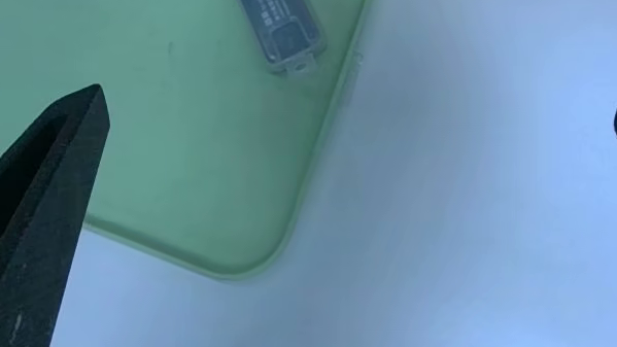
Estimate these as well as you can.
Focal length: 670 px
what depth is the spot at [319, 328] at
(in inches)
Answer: 13.8 inches.
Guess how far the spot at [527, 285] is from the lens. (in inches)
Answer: 13.2 inches.
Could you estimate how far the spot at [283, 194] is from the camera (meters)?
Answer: 0.364 meters.
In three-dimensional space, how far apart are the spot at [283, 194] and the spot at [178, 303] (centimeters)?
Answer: 8.2 centimeters.
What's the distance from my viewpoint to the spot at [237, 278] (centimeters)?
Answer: 35.9 centimeters.
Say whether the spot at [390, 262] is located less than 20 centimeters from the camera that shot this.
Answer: No.
